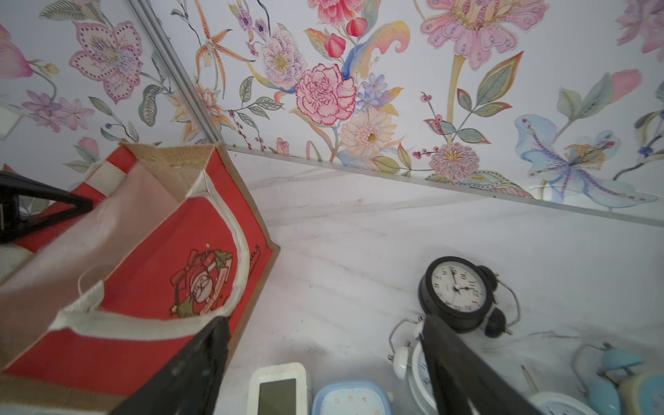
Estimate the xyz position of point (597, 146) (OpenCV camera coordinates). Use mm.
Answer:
(427, -75, 362)

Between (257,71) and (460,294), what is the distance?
575 millimetres

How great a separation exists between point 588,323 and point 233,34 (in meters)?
0.758

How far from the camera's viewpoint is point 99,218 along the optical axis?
0.969 ft

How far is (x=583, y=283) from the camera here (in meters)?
0.326

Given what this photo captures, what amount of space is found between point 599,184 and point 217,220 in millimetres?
602

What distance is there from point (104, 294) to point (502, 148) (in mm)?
572

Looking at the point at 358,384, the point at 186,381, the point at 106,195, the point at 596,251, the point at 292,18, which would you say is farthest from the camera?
the point at 292,18

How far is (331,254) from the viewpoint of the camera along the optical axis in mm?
431

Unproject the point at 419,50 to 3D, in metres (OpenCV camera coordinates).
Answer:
(0.157, -0.229, 0.384)

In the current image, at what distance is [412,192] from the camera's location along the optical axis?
488 mm

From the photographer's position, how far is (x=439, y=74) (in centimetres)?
39.4

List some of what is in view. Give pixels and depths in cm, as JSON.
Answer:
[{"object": "white digital clock", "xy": [278, 392], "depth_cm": 27.2}, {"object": "black alarm clock", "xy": [455, 291], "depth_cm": 31.2}]

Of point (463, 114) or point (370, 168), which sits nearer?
point (463, 114)

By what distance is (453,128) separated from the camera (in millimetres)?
438

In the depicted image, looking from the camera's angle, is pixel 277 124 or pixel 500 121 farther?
pixel 277 124

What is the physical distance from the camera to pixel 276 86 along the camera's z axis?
54.9 cm

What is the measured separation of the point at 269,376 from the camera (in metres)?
0.282
